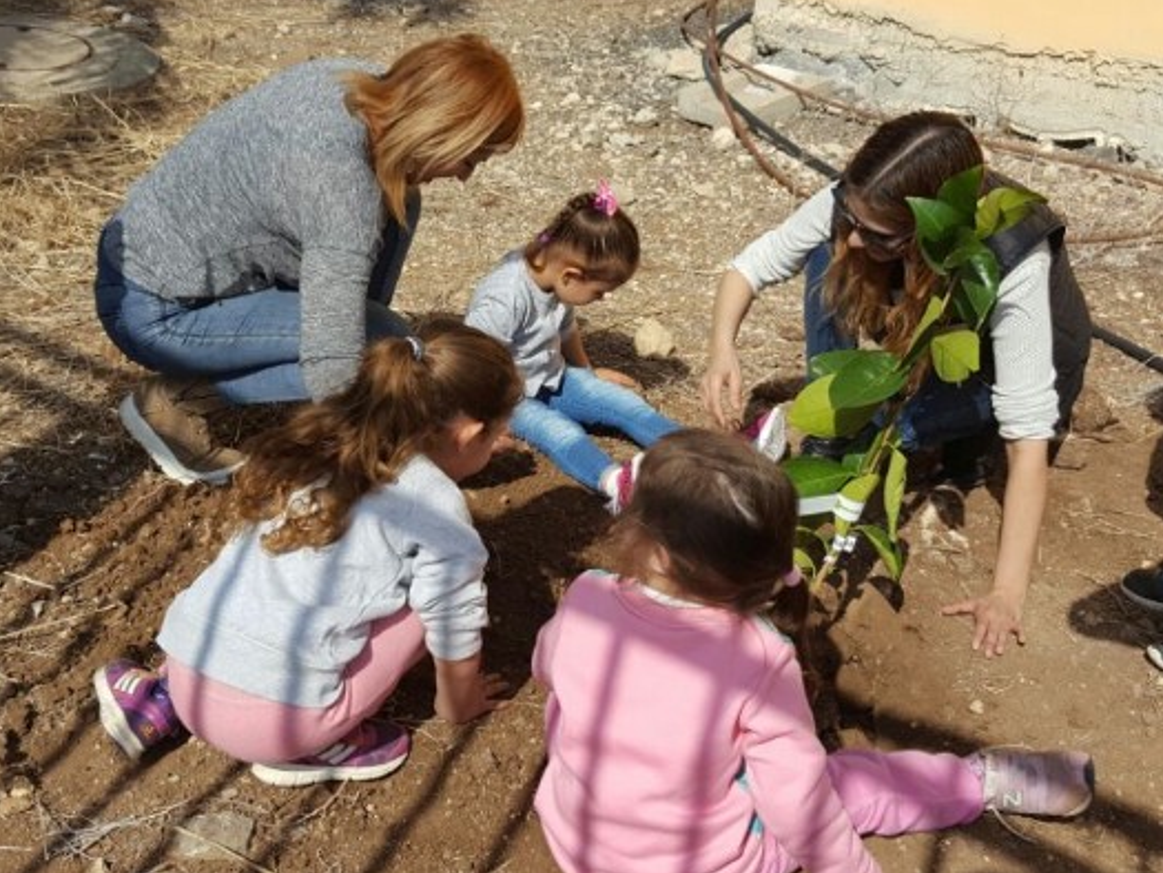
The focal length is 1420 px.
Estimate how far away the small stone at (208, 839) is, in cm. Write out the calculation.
Opposite edges: (174, 835), (251, 837)
True span ≈ 13.8 cm
Span in the image = √((251 − 174)² + (837 − 835)²) = 77 px
Depth = focal length × true span ÷ span in the image = 1420 × 13.8 ÷ 77 = 254.5 cm
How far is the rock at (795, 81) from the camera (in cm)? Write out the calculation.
Opposite edges: (751, 70), (838, 93)
True span ≈ 41.2 cm
Span in the image = √((838 − 751)² + (93 − 70)²) = 90 px
Depth = focal length × true span ÷ span in the image = 1420 × 41.2 ÷ 90 = 650.0 cm
